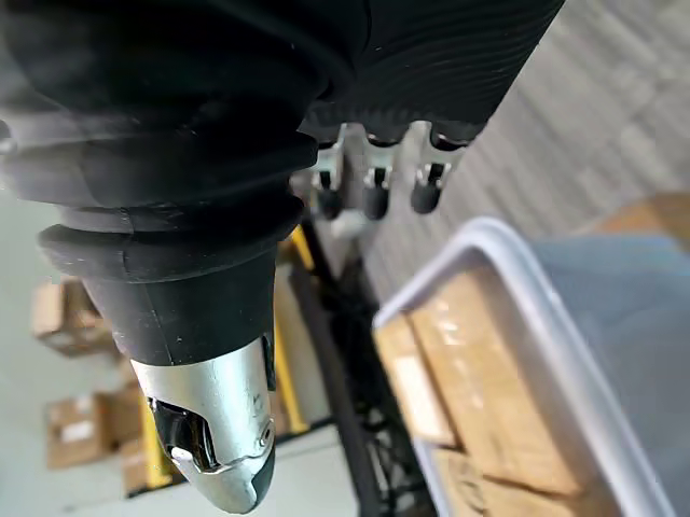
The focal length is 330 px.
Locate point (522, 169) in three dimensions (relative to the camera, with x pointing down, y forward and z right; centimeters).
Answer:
(-24.5, 79.1, 45.3)

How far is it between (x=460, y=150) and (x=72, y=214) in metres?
0.134

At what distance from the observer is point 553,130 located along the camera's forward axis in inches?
28.20

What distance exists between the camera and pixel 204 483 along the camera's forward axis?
0.087 m

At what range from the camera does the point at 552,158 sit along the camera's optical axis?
72.5 cm

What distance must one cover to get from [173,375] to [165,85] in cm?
5.8

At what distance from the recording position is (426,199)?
16.9cm

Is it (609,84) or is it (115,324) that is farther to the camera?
(609,84)

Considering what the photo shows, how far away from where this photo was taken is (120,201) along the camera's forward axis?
0.048 metres

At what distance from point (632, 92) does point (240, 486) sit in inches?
32.81

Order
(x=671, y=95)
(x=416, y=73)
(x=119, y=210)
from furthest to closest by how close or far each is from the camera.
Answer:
1. (x=671, y=95)
2. (x=416, y=73)
3. (x=119, y=210)

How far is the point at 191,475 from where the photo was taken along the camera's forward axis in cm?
8.7

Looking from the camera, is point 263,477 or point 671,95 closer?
point 263,477

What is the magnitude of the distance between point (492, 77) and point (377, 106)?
1.12 inches

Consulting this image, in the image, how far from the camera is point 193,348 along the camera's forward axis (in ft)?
0.230

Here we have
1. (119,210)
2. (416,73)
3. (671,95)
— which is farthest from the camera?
(671,95)

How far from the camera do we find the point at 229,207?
0.191ft

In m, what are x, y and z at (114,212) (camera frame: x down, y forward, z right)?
(-0.009, 0.052, -0.036)

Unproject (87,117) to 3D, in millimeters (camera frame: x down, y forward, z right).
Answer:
(-20, 43, -33)

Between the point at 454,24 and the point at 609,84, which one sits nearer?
the point at 454,24

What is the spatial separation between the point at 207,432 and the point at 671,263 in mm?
650

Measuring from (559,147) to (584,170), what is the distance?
7.9cm

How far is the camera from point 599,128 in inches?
24.91
